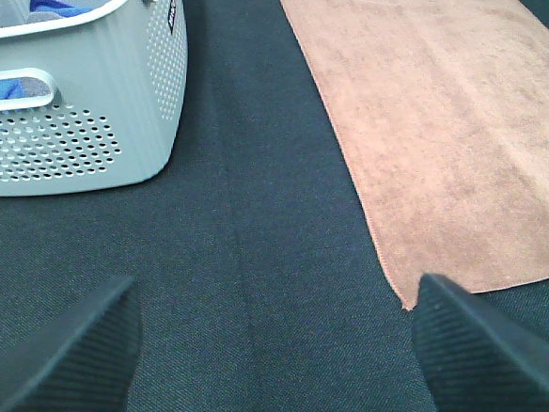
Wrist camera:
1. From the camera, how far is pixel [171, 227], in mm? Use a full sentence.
In camera coordinates, pixel [171, 227] has a depth of 431 millimetres.
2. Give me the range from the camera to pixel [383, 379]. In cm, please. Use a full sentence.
From the lens, pixel [383, 379] is about 34.2 centimetres away.
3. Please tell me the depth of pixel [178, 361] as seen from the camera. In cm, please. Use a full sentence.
From the viewpoint of this photo, pixel [178, 361] is 35.5 centimetres away.
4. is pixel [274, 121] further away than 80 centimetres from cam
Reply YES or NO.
NO
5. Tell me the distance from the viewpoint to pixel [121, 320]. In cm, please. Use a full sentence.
From the viewpoint of this photo, pixel [121, 320] is 10.7 centimetres away.
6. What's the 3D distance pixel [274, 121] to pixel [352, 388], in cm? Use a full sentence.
In the real scene, pixel [274, 121] and pixel [352, 388] are separated by 28.9 centimetres, point to point.
